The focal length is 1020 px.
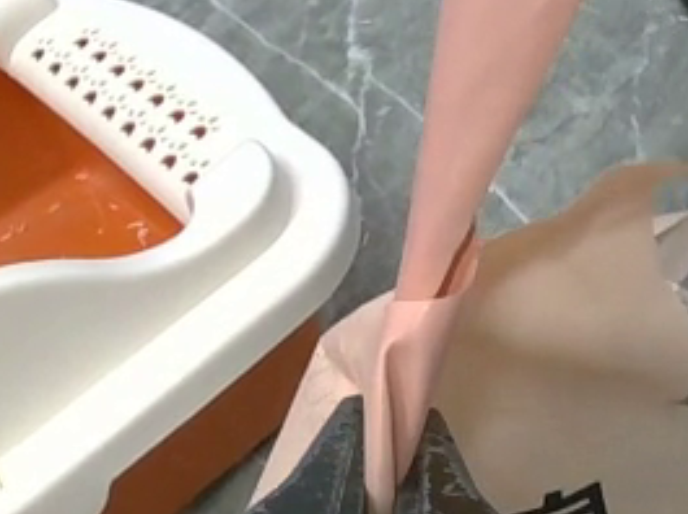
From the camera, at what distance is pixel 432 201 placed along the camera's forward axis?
0.400 ft

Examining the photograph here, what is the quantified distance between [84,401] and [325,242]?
9.4cm

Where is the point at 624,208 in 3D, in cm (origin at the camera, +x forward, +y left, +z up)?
(15.6, -4.4, 0.7)

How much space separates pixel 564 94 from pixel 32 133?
10.92 inches

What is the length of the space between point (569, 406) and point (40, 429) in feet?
0.691

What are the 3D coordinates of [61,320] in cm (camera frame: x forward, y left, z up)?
(31.5, 8.5, -2.0)

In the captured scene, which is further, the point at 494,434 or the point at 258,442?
the point at 258,442

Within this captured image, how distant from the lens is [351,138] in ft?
1.815

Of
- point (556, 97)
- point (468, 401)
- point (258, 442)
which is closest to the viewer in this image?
point (468, 401)

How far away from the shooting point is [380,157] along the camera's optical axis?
21.17 inches

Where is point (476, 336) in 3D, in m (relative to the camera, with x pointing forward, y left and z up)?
(0.150, -0.020, -0.012)

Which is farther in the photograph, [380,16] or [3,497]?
[380,16]

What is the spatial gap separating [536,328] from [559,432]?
2.0 cm

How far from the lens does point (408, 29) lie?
23.83 inches

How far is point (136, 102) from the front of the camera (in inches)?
16.97

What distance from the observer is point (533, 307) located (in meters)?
0.153

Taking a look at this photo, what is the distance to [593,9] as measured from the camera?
0.581 metres

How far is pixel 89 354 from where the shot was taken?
32.5 cm

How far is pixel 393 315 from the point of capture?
0.127 m

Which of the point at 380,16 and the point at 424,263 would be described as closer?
the point at 424,263

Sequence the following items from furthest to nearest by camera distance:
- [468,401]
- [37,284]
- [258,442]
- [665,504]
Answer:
[258,442]
[37,284]
[665,504]
[468,401]

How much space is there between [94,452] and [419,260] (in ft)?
0.711

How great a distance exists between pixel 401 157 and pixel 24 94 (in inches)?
7.52
